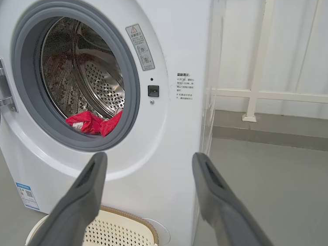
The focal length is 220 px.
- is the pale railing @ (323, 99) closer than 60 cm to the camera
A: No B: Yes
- A
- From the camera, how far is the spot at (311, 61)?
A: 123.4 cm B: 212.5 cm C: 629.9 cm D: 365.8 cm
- A
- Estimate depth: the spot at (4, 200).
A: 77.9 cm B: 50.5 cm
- A
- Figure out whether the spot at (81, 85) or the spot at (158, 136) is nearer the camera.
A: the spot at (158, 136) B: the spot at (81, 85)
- A
